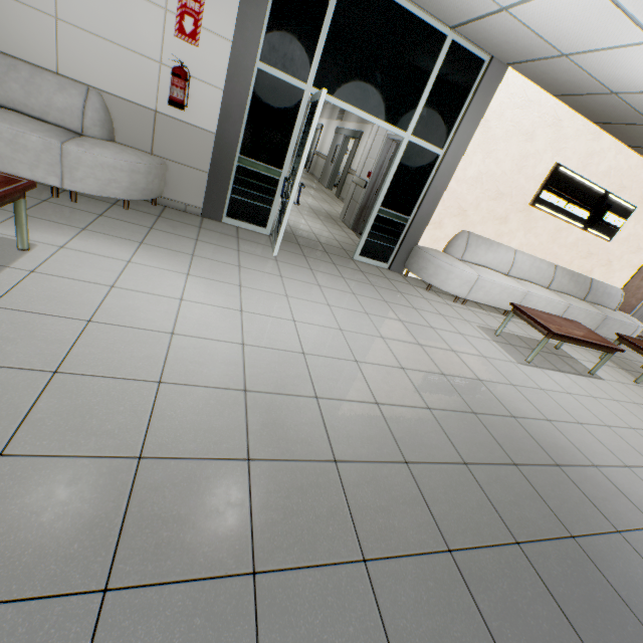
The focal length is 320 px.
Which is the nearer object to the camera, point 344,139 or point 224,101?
point 224,101

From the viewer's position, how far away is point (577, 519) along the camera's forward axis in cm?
214

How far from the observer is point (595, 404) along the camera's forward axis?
3.96 m

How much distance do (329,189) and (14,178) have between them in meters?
12.8

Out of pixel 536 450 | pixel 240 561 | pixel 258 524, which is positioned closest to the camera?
pixel 240 561

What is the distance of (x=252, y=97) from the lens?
4152 mm

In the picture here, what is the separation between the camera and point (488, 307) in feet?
20.3

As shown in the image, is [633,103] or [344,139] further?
[344,139]

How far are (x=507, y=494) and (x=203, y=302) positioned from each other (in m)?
2.67

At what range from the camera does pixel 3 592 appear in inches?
38.9

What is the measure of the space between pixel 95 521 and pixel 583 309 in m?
8.05

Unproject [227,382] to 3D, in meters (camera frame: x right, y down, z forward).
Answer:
(-0.61, 0.39, 2.07)

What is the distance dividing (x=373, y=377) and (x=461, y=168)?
4.28 metres

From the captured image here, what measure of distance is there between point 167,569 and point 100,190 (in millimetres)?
3866

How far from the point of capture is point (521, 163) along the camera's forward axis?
213 inches

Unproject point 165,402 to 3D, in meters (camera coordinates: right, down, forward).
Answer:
(-0.86, 0.45, 1.78)

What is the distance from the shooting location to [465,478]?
6.88 ft

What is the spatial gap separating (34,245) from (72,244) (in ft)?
0.87

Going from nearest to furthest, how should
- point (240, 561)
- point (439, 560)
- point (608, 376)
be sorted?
point (240, 561) < point (439, 560) < point (608, 376)

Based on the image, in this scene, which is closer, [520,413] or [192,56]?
[520,413]

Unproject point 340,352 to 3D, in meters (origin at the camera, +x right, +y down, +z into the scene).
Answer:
(0.17, 0.27, 2.88)

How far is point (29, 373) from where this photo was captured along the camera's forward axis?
1.64 meters

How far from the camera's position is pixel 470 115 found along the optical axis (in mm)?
4773
